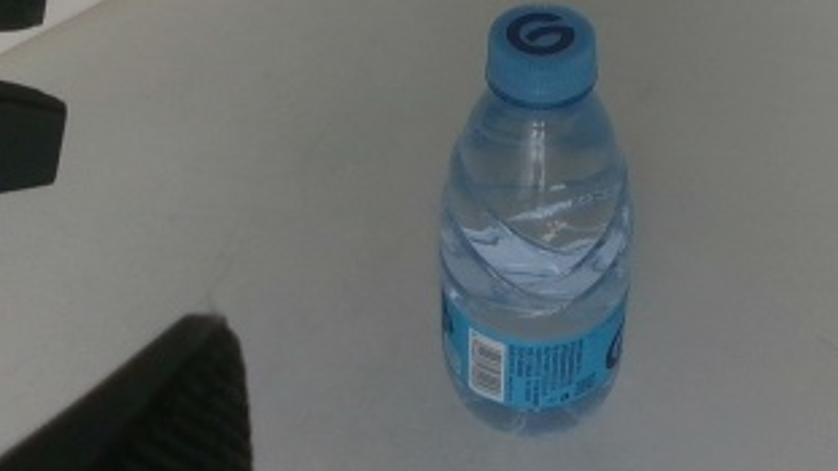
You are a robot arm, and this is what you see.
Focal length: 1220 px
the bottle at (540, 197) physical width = 6.1 centimetres.
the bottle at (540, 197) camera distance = 36.9 centimetres.
